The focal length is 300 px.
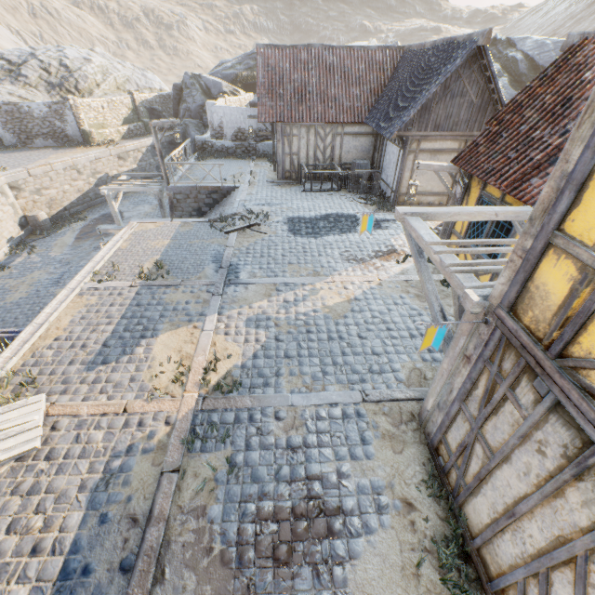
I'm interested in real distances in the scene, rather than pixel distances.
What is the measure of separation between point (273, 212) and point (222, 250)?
3.81 m

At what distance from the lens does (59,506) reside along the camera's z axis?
4387 millimetres

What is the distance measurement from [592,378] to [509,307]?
3.19 ft

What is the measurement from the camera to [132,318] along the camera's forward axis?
25.1ft

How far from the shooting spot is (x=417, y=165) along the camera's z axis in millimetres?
8945

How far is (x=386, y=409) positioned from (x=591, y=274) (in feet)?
13.5

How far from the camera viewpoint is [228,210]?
13.9m

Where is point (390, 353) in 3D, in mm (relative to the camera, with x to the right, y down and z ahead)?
(2129, 1281, 6777)

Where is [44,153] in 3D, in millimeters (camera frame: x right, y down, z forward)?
(-18402, -10433, 21609)

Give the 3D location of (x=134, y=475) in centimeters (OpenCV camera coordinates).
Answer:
(-259, 283, 472)

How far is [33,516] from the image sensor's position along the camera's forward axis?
14.1ft

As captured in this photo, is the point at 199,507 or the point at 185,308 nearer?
the point at 199,507

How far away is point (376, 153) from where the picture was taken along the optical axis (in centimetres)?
1595

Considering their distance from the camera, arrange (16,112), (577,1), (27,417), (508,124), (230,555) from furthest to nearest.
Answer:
(577,1)
(16,112)
(508,124)
(27,417)
(230,555)

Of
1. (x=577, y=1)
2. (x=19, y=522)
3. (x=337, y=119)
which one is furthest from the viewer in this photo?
(x=577, y=1)

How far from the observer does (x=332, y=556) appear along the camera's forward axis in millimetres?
3963

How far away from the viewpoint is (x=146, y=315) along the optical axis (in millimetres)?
7746

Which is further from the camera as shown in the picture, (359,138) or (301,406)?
(359,138)

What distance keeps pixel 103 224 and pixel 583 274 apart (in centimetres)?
2371

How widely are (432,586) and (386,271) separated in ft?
24.3

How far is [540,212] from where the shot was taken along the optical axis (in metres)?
2.79

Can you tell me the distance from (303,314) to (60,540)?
582 centimetres
